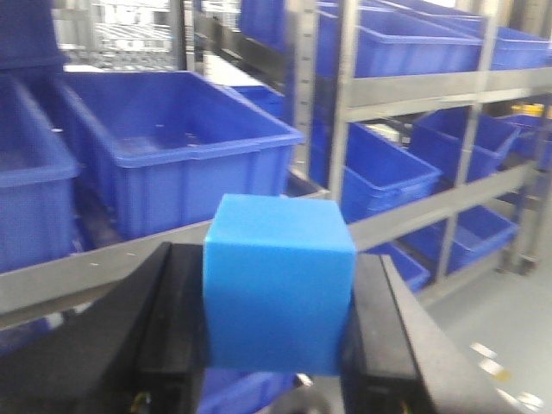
Edge to edge, how wide is the blue block at (277,285), in centimetres? 3.2
